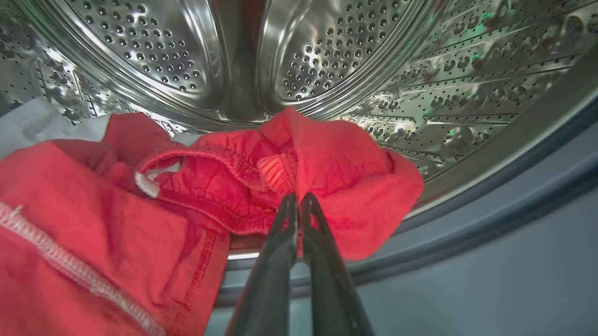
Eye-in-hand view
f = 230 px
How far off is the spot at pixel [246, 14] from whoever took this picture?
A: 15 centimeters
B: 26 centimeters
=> B
